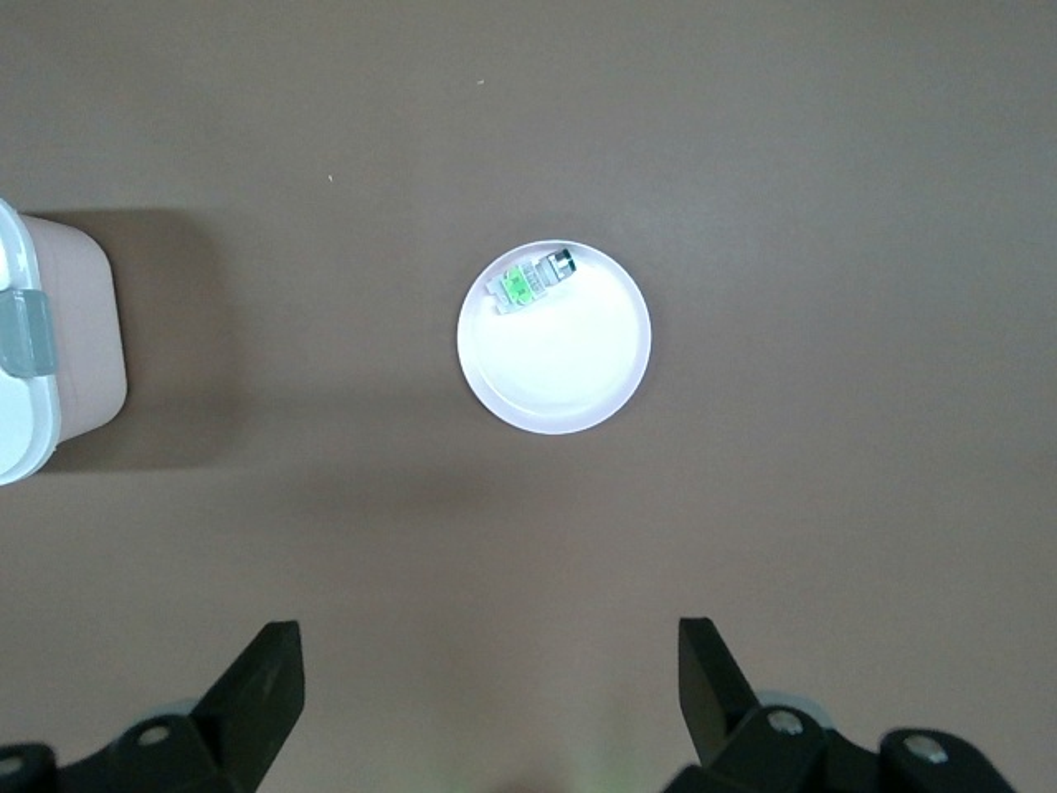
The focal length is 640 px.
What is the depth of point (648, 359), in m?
0.63
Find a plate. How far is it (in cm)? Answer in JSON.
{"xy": [555, 364], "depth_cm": 63.0}
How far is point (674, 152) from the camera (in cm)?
60.0
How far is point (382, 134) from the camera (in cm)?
60.1
